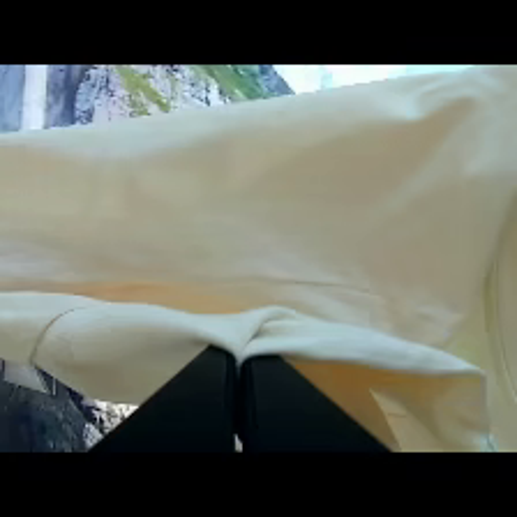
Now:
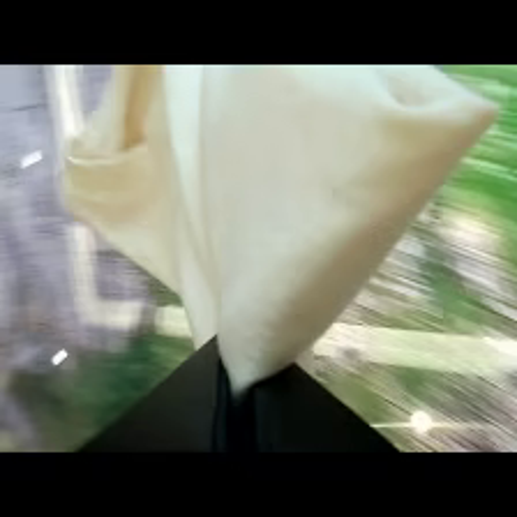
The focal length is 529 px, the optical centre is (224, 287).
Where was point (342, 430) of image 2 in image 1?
on the gripper
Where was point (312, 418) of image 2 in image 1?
on the gripper
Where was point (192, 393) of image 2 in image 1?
on the gripper
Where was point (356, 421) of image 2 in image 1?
on the gripper
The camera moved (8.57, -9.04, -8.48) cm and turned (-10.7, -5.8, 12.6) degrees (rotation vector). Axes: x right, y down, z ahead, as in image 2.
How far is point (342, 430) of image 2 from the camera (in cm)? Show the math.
Match in image 1: it moves with the camera, so can't triangulate
Estimated depth ≈ 10.6 cm
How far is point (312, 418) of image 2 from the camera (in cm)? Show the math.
Match in image 1: it moves with the camera, so can't triangulate
Estimated depth ≈ 11.0 cm
